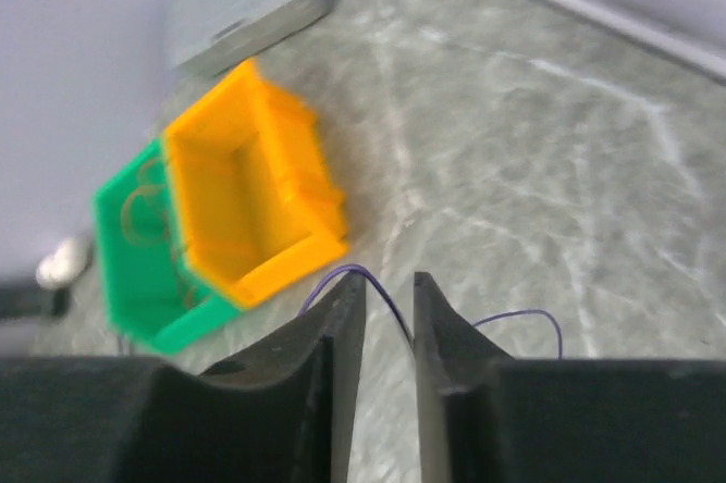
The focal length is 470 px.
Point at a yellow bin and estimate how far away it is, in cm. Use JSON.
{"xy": [257, 197], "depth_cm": 46.9}
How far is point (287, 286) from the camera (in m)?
0.437
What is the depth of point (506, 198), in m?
0.348
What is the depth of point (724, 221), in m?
0.280
